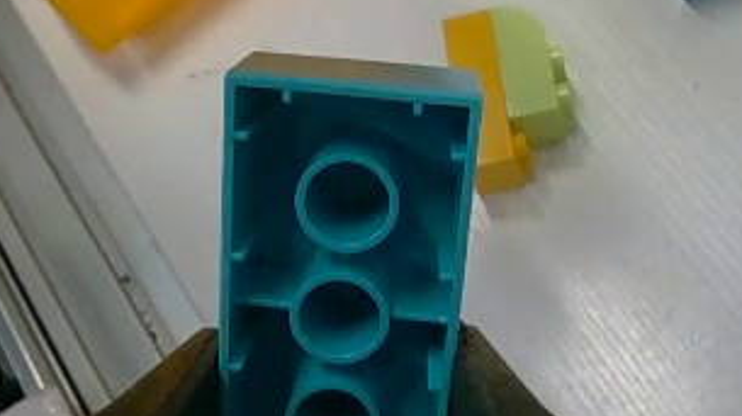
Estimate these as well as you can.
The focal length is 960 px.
the pale green lego at (536, 86) grip opening - 24 mm
camera proximity the pale green lego at (536, 86) vs the teal-blue lego at (346, 186) - the teal-blue lego
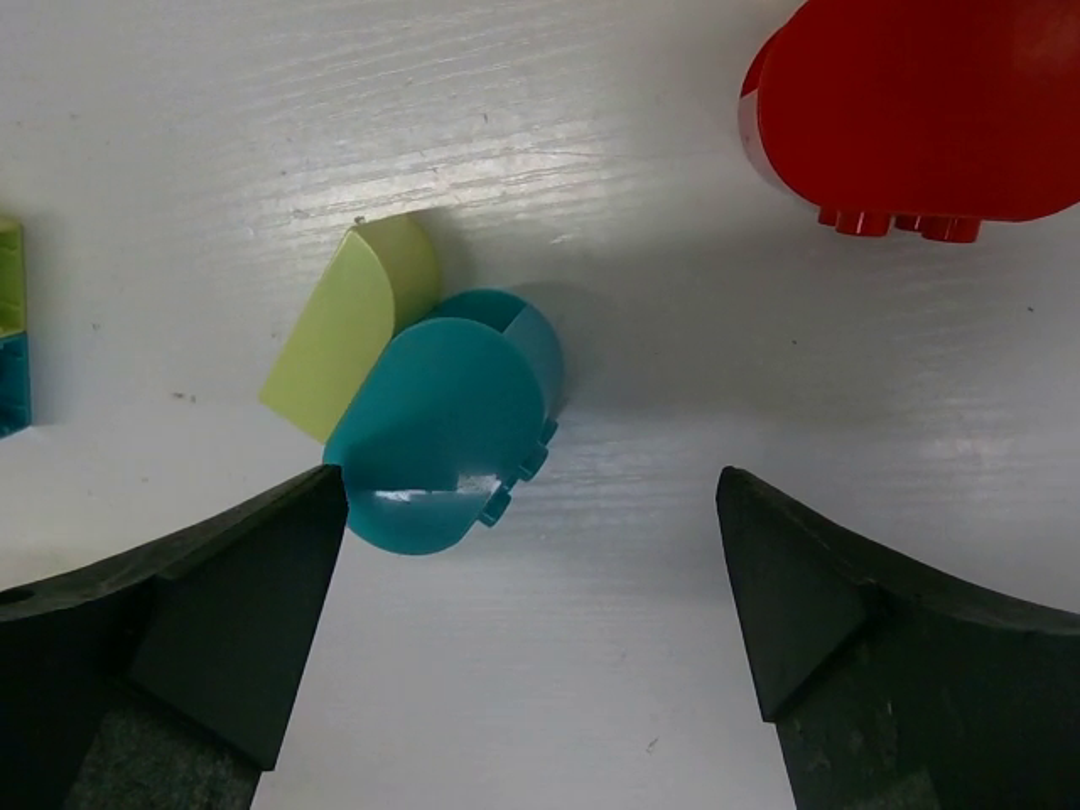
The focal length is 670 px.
the teal-blue lego at (448, 422) grip opening - 42 mm
